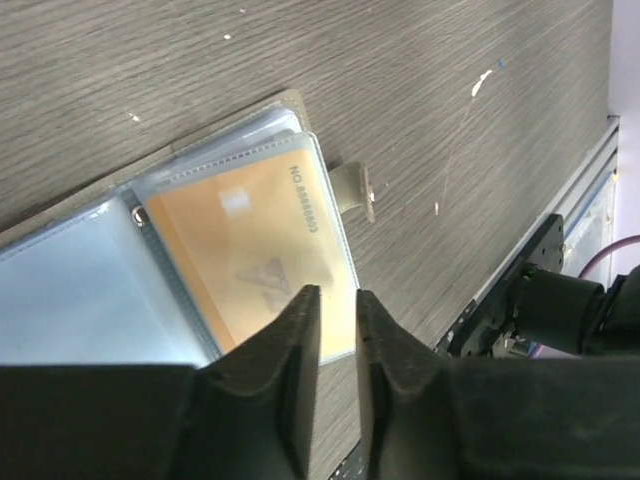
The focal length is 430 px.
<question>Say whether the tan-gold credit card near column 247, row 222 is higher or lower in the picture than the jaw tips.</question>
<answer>Higher.</answer>
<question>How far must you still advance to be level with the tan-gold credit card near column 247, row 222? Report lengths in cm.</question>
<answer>Approx. 1.8 centimeters.</answer>
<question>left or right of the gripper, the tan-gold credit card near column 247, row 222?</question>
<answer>Left.</answer>
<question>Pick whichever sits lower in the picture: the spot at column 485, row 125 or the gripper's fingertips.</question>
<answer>The gripper's fingertips.</answer>
